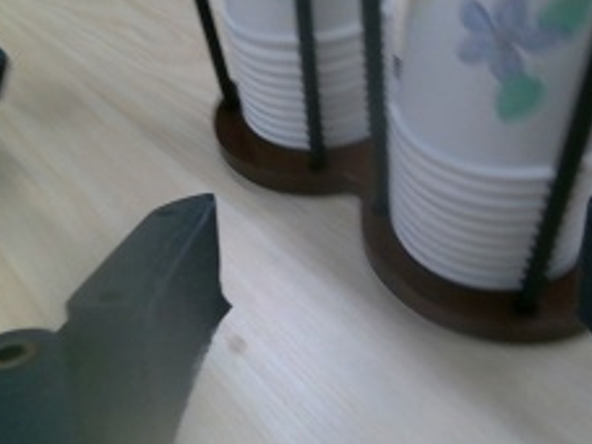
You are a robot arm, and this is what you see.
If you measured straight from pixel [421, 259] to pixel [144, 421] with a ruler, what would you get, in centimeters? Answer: around 13.7 centimeters
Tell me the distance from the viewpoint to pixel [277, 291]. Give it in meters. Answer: around 0.212 meters
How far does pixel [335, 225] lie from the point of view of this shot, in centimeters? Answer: around 23.1 centimeters
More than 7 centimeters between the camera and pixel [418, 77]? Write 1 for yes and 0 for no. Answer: 1
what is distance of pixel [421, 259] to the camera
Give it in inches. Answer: around 7.7 inches
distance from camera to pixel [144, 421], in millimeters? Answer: around 74 millimeters
